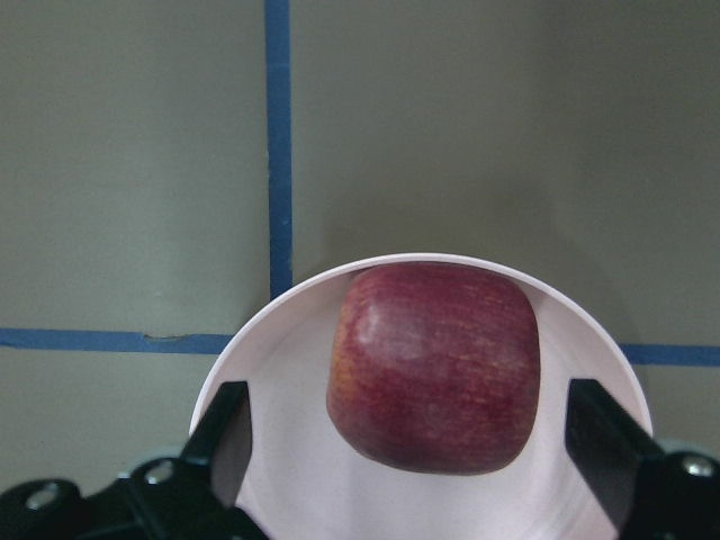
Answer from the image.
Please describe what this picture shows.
A red apple rests in a pale pink bowl between two black gripper fingers, above a grey surface marked with blue tape.
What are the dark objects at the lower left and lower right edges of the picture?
Gripper fingers
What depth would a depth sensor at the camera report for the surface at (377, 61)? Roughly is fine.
21 centimeters
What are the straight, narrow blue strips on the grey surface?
Strips of tape
